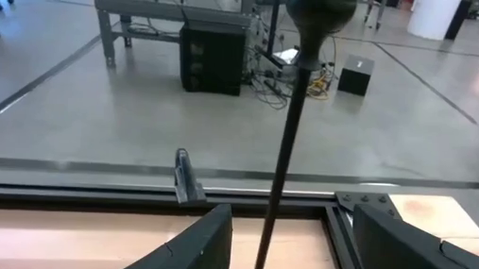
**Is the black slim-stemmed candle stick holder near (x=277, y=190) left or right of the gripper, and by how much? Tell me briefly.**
About 0.7cm to the left.

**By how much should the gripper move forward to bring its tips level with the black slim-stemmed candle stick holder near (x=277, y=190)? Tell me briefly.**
4.2cm forward.

